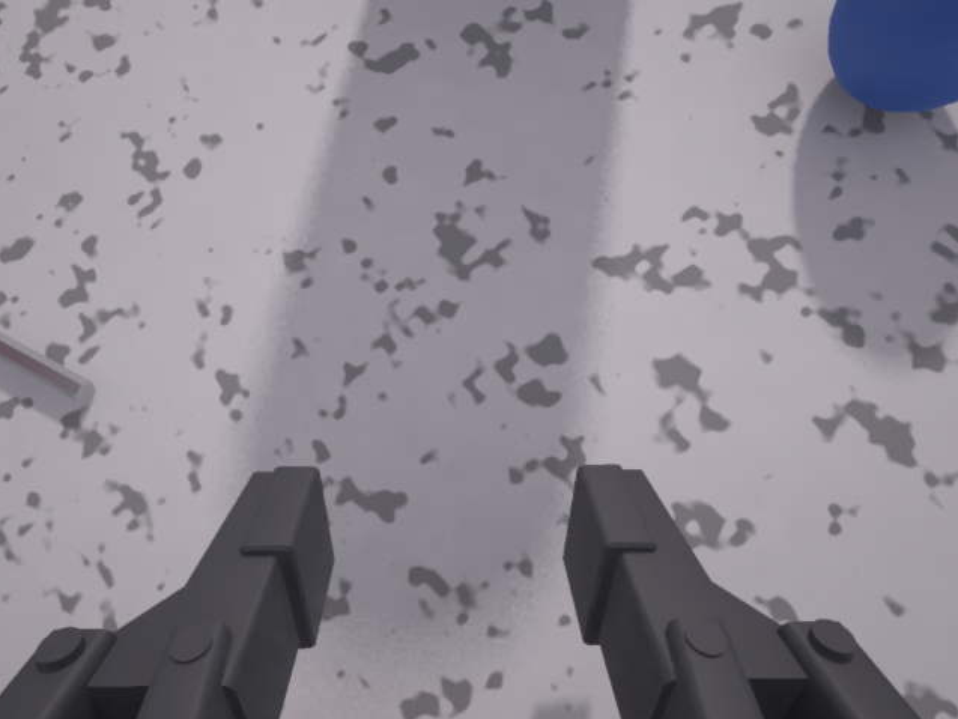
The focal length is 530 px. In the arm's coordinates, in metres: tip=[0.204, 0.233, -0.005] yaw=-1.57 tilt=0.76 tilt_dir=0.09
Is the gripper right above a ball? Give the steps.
Ball: at (913, 51)
Where the gripper would land if it went straight down: (459, 514)
Gap right in the picture ≈ 0.099 m
Gap up in the picture ≈ 0.095 m
Picture right, in the arm's axes = (cos(yaw), sin(yaw)) = (cos(-1.57), sin(-1.57)) = (0.001, -1.000)
Picture up, in the arm's axes = (-sin(yaw), cos(yaw)) = (1.000, 0.001)
Move = gap right × picture right + gap up × picture up = 0.099 × (0.001, -1.000) + 0.095 × (1.000, 0.001) = (0.095, -0.099) m
Target = tip + move = (0.204, 0.233) + (0.095, -0.099) = (0.299, 0.134) m
Length of the move = √(0.095² + (-0.099)²) = 0.137 m
Lined up (within 0.02 m)? 0.137 ≥ 0.02, so no
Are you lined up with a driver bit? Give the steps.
Driver bit: at (2, 346)
Where the gripper would land if it went straight down: (459, 514)
Gap right in the picture ≈ -0.120 m
Gap up in the picture ≈ 0.044 m
Picture right, in the arm's axes = (cos(yaw), sin(yaw)) = (cos(-1.57), sin(-1.57)) = (0.001, -1.000)
Picture up, in the arm's axes = (-sin(yaw), cos(yaw)) = (1.000, 0.001)
Move = gap right × picture right + gap up × picture up = -0.120 × (0.001, -1.000) + 0.044 × (1.000, 0.001) = (0.044, 0.120) m
Target = tip + move = (0.204, 0.233) + (0.044, 0.120) = (0.248, 0.353) m
Length of the move = √(0.044² + 0.120²) = 0.128 m
Lined up (within 0.02 m)? 0.128 ≥ 0.02, so no
